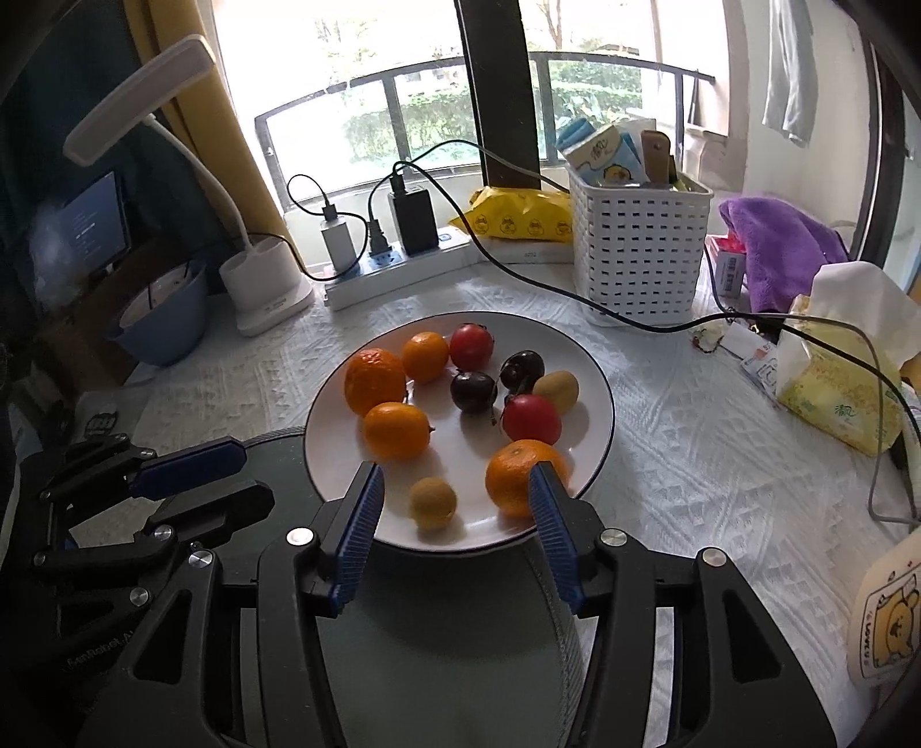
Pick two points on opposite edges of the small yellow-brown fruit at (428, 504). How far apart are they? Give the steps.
True size ≈ 2.3 cm
Edge pixels: (408, 504), (457, 504)
Apparent size = 457 − 408 = 49 px
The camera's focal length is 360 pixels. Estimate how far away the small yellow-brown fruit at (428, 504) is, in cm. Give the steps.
Depth = focal length × true size ÷ apparent size = 360 × 2.3 ÷ 49 = 16.9 cm
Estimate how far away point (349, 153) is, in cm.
156.1
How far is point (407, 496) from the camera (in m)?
0.184
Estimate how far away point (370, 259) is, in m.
0.376
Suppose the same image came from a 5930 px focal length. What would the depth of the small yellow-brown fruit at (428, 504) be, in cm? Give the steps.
Depth = focal length × true size ÷ apparent size = 5930 × 2.3 ÷ 49 = 278.3 cm
